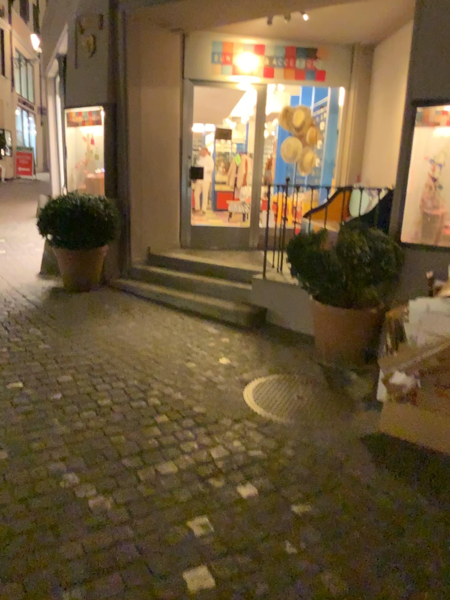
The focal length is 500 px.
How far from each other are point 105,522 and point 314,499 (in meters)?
0.90

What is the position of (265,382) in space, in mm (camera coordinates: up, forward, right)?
(-604, 3375, 278)

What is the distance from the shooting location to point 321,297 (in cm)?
372

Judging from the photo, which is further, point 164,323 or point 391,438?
point 164,323

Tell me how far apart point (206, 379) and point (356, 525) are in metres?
1.52

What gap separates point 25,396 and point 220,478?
52.2 inches

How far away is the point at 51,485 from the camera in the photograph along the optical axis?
2.13 m

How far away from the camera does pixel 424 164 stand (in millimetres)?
3568

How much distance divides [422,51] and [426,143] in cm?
60

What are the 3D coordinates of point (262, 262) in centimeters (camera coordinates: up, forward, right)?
(29, 472, 37)

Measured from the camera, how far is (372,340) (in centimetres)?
371

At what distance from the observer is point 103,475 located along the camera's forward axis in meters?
2.22

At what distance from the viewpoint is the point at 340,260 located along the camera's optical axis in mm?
3711

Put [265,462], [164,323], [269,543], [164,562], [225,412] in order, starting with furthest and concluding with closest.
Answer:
1. [164,323]
2. [225,412]
3. [265,462]
4. [269,543]
5. [164,562]

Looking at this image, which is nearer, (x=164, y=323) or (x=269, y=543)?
(x=269, y=543)

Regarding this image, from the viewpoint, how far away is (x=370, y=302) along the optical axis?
11.9 feet

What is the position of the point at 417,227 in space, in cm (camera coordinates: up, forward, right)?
(49, 364, 142)

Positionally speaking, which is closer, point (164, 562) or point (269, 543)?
point (164, 562)

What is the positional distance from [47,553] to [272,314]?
3050 mm

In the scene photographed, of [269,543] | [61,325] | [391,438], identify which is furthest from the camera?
[61,325]

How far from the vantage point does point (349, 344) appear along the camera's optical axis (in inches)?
143

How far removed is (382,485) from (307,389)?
1049 mm

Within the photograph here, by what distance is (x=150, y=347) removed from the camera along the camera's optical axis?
152 inches
